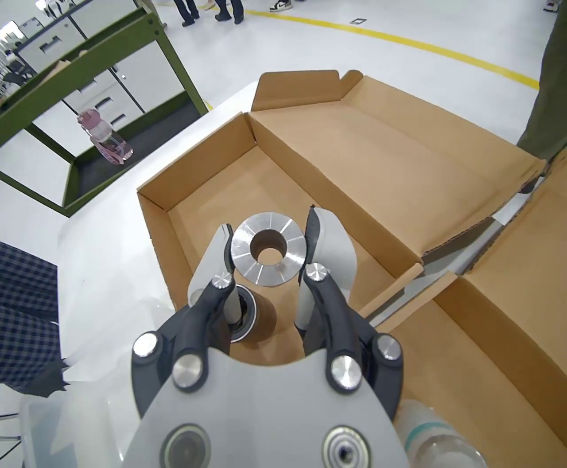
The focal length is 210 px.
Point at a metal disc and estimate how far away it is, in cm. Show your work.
Location: (253, 233)
Edges: (231, 249), (306, 249)
Apparent size = 306 - 231 = 75 px
Actual size ≈ 3.8 cm
Depth = focal length · actual size / apparent size = 210 · 3.8 / 75 = 10.6 cm
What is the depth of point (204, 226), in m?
0.33
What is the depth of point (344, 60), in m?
1.48
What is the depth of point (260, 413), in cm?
5.0
